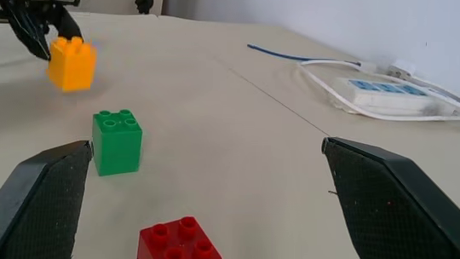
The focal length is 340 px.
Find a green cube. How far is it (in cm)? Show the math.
Location: (117, 129)
Opposite edges: (116, 113), (119, 173)
Apparent span = √((119 − 116)² + (173 − 113)²) = 60 px
Physical span ≈ 4.8 cm
Distance = focal length × physical span / apparent span = 340 × 4.8 / 60 = 27.2 cm
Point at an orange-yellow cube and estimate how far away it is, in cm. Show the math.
Location: (71, 67)
Opposite edges: (67, 91), (75, 37)
Apparent span = √((75 − 67)² + (91 − 37)²) = 55 px
Physical span ≈ 5.3 cm
Distance = focal length × physical span / apparent span = 340 × 5.3 / 55 = 32.8 cm
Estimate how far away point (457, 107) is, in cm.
49.4
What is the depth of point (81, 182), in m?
0.09
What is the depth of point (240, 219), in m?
0.24
